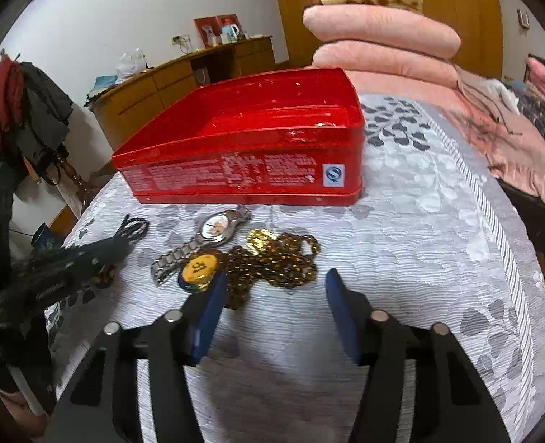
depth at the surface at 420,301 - 103 mm
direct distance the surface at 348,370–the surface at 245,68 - 2516 mm
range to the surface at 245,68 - 1919 mm
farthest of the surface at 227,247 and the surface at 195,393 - The surface at 227,247
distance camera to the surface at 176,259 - 154 mm
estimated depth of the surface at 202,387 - 94 mm
